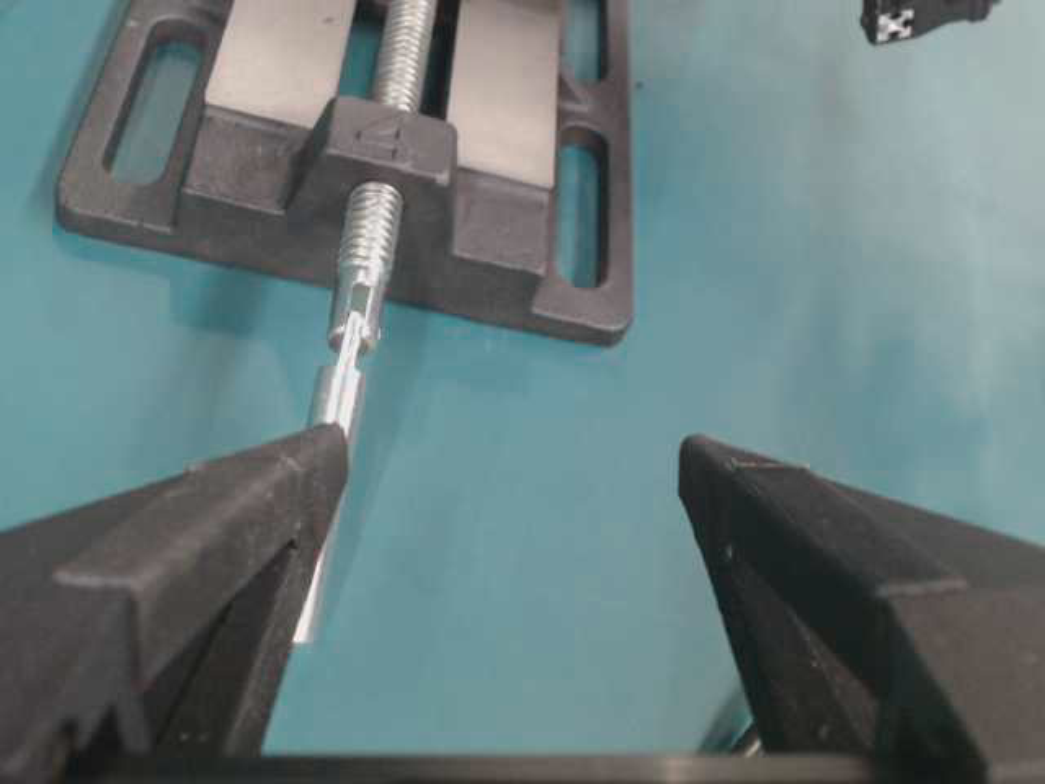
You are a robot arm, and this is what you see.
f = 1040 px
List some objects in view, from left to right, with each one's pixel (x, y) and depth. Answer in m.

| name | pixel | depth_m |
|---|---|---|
| black plastic part | [239, 190] | 0.263 |
| shiny metal object | [281, 61] | 0.288 |
| shiny metal object | [369, 239] | 0.244 |
| shiny metal object | [503, 98] | 0.307 |

